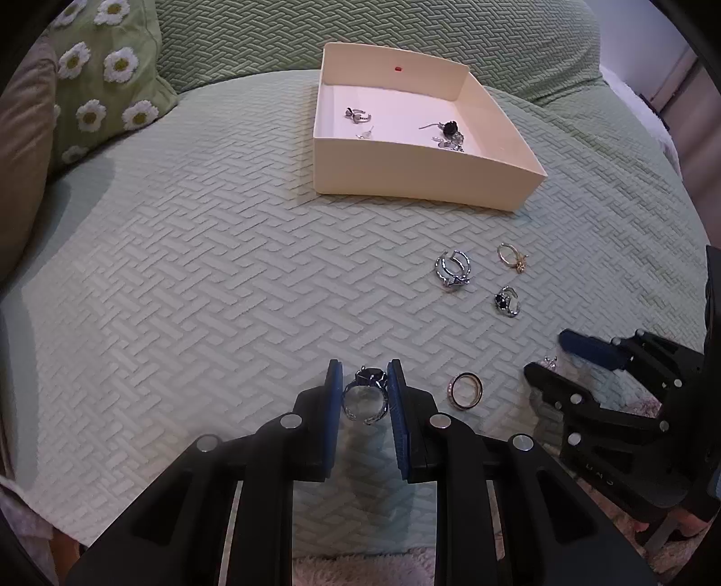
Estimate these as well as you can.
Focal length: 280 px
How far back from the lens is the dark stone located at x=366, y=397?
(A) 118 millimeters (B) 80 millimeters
A
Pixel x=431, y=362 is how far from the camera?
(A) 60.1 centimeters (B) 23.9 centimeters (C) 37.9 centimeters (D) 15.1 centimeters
D
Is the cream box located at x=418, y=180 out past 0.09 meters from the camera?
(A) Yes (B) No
A
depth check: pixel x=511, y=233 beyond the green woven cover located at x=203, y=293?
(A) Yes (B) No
A
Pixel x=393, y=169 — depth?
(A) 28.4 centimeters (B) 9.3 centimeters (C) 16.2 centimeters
C
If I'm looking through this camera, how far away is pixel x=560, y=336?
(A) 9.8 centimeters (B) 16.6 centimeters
B
